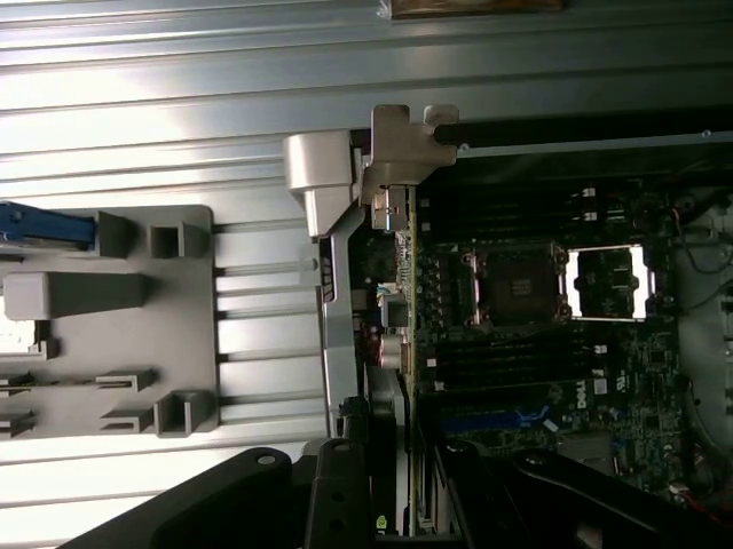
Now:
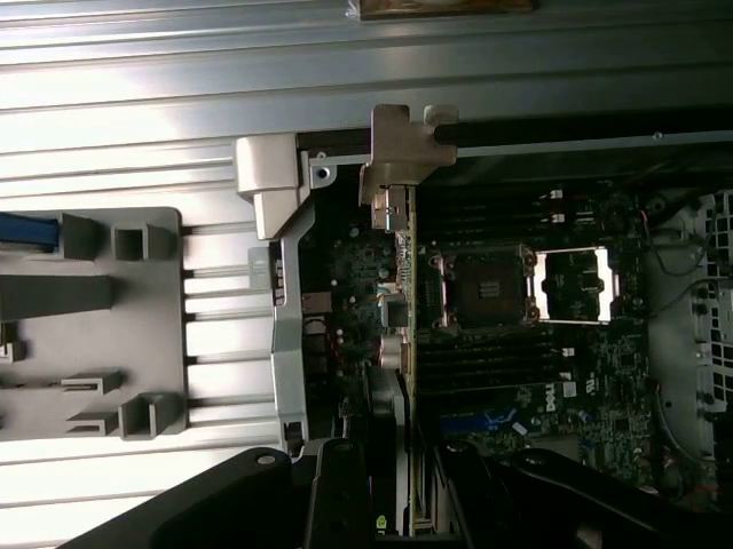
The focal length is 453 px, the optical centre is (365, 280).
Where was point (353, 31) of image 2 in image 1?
[385, 30]
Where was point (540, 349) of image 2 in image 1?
[571, 346]
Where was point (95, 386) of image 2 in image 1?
[129, 383]
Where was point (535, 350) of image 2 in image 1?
[566, 347]
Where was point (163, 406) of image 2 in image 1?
[196, 404]
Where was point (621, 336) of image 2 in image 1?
[651, 334]
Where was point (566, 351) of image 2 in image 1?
[598, 348]
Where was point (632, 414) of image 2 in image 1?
[663, 411]
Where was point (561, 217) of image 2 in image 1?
[594, 216]
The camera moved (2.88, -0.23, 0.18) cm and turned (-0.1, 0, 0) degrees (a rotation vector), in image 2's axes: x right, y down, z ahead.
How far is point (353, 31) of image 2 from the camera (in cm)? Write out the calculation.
Match in image 1: (385, 30)
Lens distortion: small
Corrected for the turn = (385, 30) rotated by (0.1, 0, 0) degrees = (385, 29)
Shift in x = 385 - 353 = 32 px
Pixels from centre = 385 - 365 = 20 px
Depth = (focal length * move right - pixels from centre * move ahead) / shift = (453 * 2.88 - 20 * 0.18) / 32 = (1304.64 - 3.6) / 32 = 1301.04 / 32 = 40.7 cm
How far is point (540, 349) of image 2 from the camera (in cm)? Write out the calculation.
Match in image 1: (571, 346)
Lens distortion: small
Corrected for the turn = (571, 346) rotated by (0.1, 0, 0) degrees = (571, 345)
Shift in x = 571 - 540 = 31 px
Pixels from centre = 571 - 365 = 206 px
Depth = (focal length * move right - pixels from centre * move ahead) / shift = (453 * 2.88 - 206 * 0.18) / 31 = (1304.64 - 37.08) / 31 = 1267.56 / 31 = 40.9 cm
